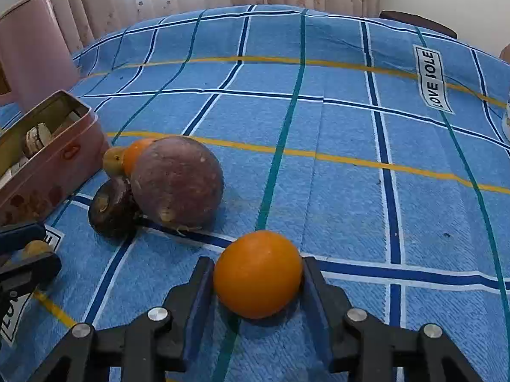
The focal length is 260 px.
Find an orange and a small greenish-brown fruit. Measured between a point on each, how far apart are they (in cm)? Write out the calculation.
Orange: at (257, 273), depth ~ 9.7 cm
Small greenish-brown fruit: at (112, 165), depth ~ 16.9 cm
Offset in the image plane ~ 11.6 cm
Depth offset = 16.9 - 9.7 = 7.2 cm
Straight-line distance = sqrt(offset in the image plane**2 + depth offset**2) = sqrt(11.6**2 + 7.2**2) = 13.7 cm
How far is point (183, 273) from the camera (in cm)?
13.0
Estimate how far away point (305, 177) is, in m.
0.164
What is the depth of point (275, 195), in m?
0.157
